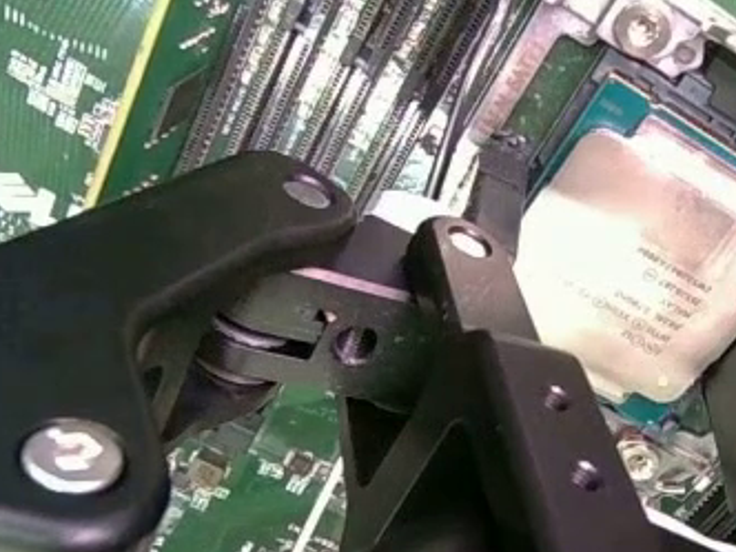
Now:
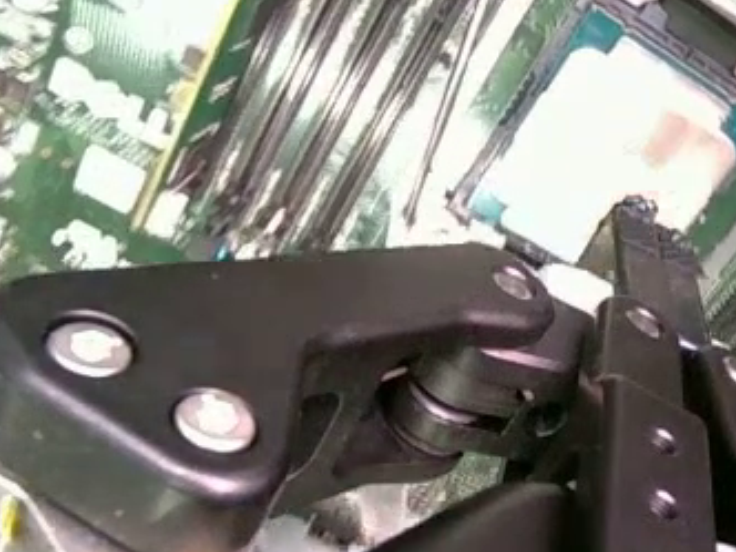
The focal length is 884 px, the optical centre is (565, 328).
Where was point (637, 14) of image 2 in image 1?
[672, 87]
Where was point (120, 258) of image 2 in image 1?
hidden
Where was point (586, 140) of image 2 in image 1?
[607, 246]
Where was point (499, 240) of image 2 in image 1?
hidden
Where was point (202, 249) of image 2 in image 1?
hidden
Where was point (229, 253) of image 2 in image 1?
hidden
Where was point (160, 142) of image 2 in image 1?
hidden
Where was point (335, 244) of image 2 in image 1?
hidden
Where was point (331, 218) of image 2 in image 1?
hidden
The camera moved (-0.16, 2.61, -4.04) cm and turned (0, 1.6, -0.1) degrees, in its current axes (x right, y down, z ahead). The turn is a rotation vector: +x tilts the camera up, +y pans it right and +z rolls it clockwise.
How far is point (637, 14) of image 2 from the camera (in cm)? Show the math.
Match in image 1: (672, 87)
Lens distortion: small
Corrected for the turn = (672, 87) rotated by (0, -1.6, 0.1) degrees = (647, 88)
Shift in y = 88 − 14 = 74 px
Pixels from centre = 88 − 328 = -240 px
Depth = (focal length × move down − pixels from centre × move ahead) / shift = (884 × 2.61 − (-240) × (-4.04)) / 74 = (2307.24 − 969.6) / 74 = 1337.64 / 74 = 18.1 cm
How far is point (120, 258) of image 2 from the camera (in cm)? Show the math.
Match in image 1: hidden, so can't triangulate
Depth ≈ 21.5 cm
